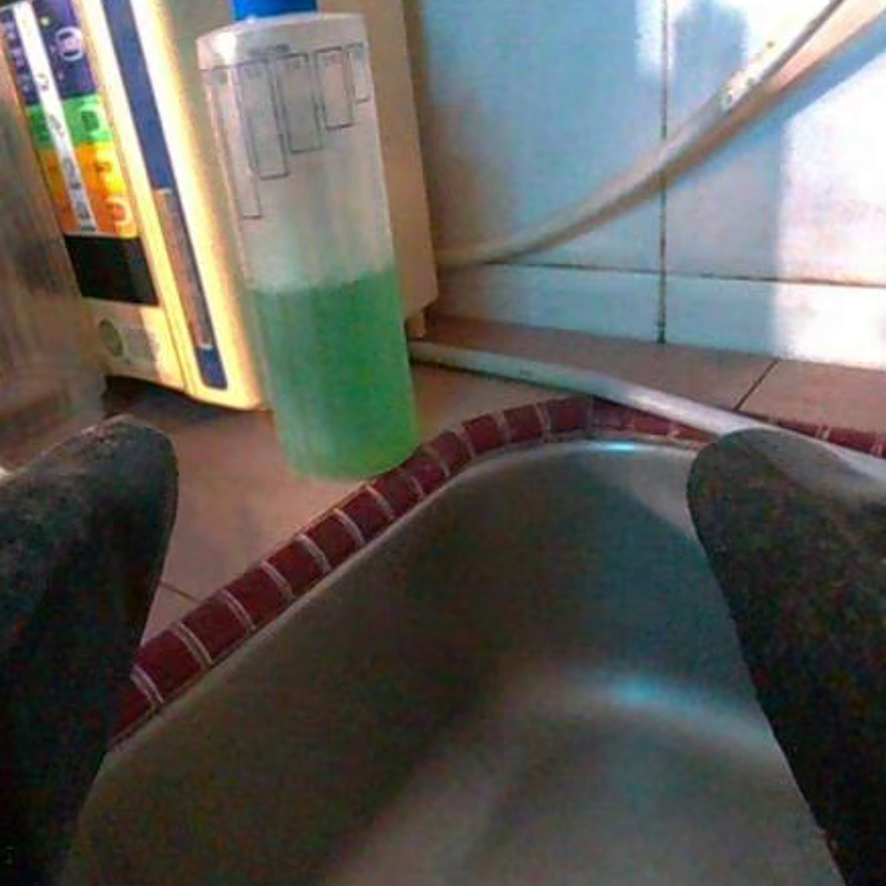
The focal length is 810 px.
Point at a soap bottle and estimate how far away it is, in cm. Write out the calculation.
Location: (285, 72)
Endpoints: (237, 215), (384, 196)
Apparent size = √((384 - 237)² + (215 - 196)²) = 148 px
Actual size ≈ 5.5 cm
Distance = focal length × actual size / apparent size = 810 × 5.5 / 148 = 30.1 cm
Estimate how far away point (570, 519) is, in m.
0.366
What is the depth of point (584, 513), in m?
0.364
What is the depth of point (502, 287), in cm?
47.4
